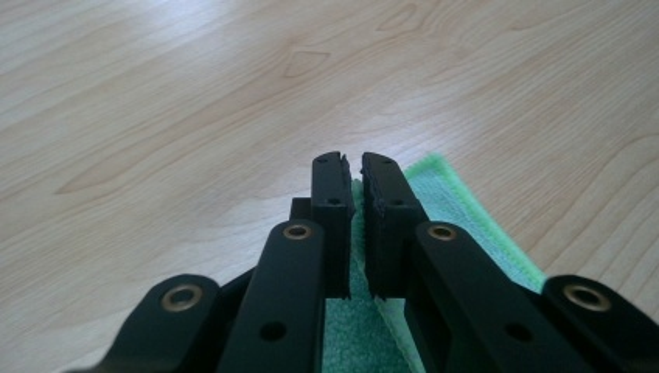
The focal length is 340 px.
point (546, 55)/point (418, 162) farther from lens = point (546, 55)
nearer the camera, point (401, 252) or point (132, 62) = point (401, 252)
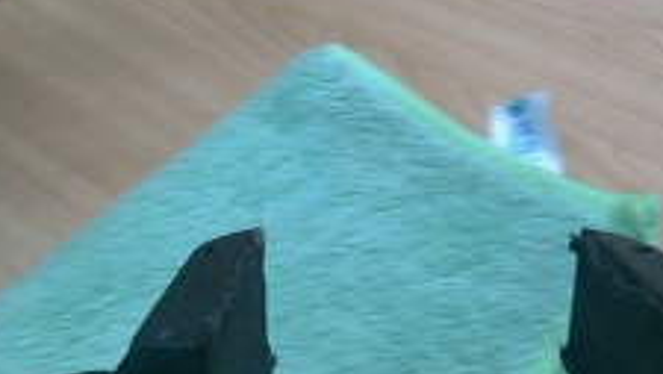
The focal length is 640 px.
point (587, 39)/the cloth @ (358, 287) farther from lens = point (587, 39)
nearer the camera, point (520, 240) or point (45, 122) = point (520, 240)
